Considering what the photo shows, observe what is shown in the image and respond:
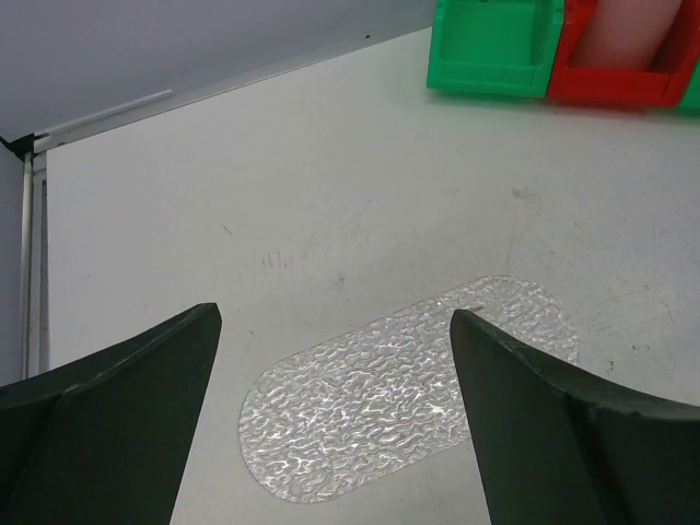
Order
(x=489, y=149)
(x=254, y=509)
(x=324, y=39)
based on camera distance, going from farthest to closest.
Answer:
1. (x=324, y=39)
2. (x=489, y=149)
3. (x=254, y=509)

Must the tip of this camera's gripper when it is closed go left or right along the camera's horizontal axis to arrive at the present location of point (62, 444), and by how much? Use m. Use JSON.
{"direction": "left", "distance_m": 0.042}

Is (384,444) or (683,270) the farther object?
(683,270)

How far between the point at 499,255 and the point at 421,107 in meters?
0.192

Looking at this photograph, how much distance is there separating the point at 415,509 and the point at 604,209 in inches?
12.32

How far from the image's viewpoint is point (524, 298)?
0.374 metres

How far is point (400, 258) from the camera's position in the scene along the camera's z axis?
1.323 feet

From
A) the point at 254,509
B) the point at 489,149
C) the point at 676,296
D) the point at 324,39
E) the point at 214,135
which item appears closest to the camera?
the point at 254,509

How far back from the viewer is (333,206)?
1.426 feet

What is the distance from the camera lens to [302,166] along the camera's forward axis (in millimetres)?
459

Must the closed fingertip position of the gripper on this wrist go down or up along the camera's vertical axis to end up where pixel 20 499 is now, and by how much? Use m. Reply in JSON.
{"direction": "down", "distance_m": 0.018}

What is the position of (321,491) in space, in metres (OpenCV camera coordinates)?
(-0.021, 0.174, 0.331)

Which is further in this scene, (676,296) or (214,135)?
(214,135)

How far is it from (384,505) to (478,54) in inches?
18.60

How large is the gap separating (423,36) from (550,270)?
325mm

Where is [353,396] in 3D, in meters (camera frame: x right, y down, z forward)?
(0.005, 0.107, 0.357)

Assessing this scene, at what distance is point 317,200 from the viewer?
440 millimetres

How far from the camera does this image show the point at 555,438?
0.243ft

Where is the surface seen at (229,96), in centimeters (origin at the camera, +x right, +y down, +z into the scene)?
(-14.2, -20.4, 51.3)

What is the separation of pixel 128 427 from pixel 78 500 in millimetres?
17

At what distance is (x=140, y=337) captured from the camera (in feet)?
0.360

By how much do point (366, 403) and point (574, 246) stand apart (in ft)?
0.766

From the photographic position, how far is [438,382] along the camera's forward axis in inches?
13.92

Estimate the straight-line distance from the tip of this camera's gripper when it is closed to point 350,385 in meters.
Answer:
0.227

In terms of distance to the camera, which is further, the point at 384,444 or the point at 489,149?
the point at 489,149

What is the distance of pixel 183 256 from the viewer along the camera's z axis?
0.431 metres

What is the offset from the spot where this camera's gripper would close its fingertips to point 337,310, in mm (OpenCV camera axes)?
(-4, 21, 241)
